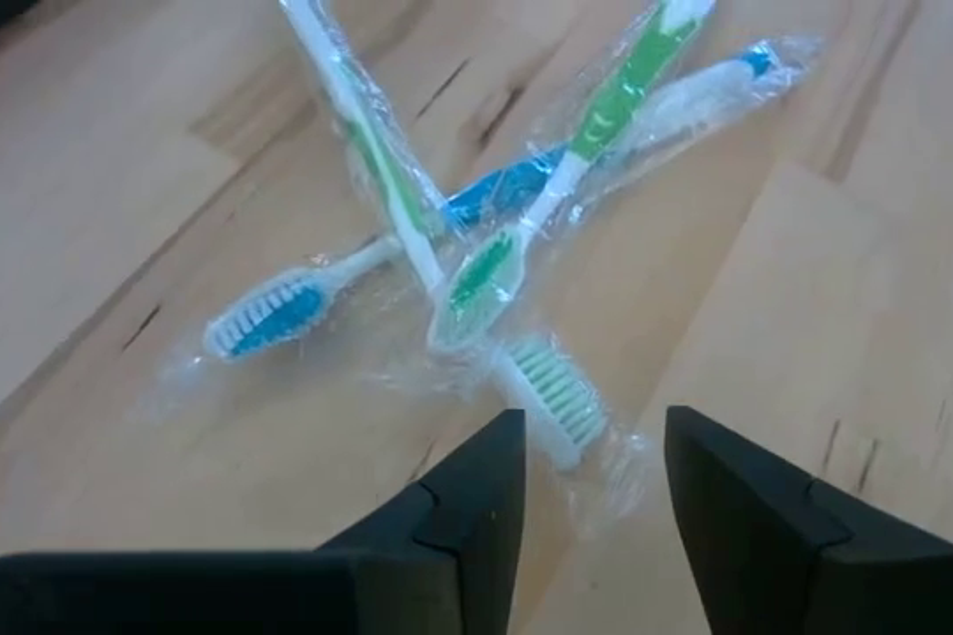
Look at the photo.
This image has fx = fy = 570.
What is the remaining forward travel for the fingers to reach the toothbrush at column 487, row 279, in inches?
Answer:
1
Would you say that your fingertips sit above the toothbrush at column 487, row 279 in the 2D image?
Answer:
no
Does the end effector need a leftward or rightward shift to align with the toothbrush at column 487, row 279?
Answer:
left
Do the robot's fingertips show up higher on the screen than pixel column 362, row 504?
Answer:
yes
